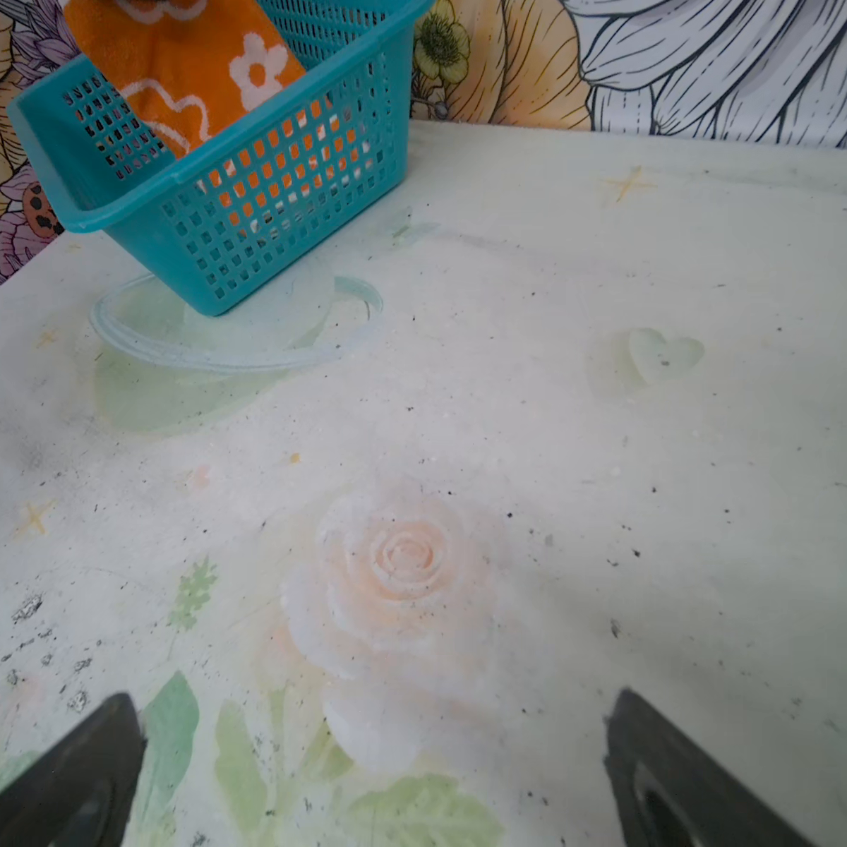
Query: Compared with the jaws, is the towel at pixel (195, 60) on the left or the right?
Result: From what I can see, left.
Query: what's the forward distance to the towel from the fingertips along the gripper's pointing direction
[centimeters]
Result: Around 37.1 cm forward.
